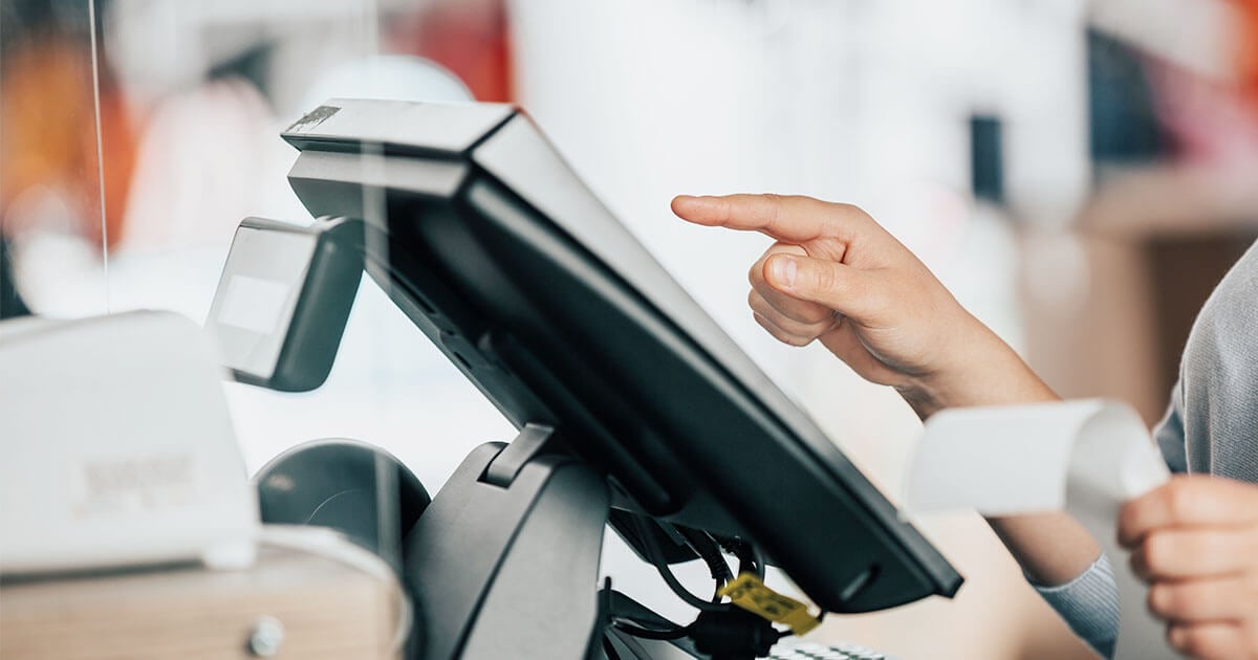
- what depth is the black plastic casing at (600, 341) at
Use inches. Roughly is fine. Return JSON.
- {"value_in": 28}
